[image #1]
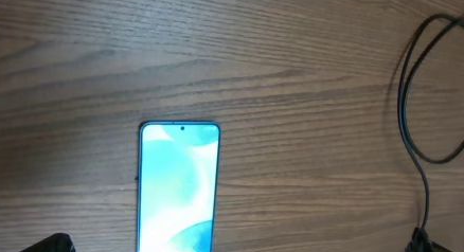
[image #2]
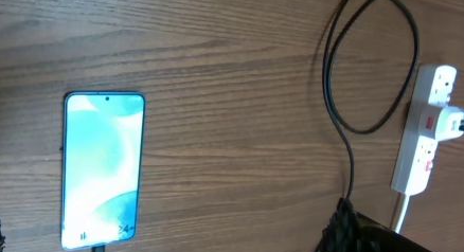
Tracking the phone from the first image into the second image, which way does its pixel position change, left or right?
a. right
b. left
b. left
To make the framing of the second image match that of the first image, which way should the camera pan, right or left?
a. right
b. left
b. left
